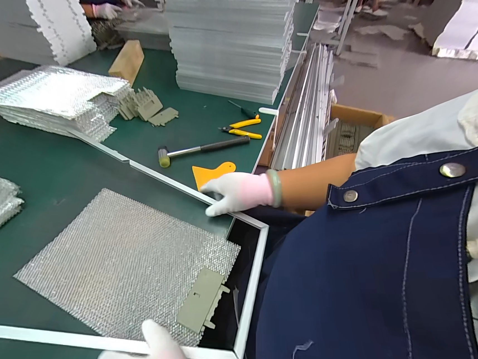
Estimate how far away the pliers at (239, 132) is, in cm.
59.1
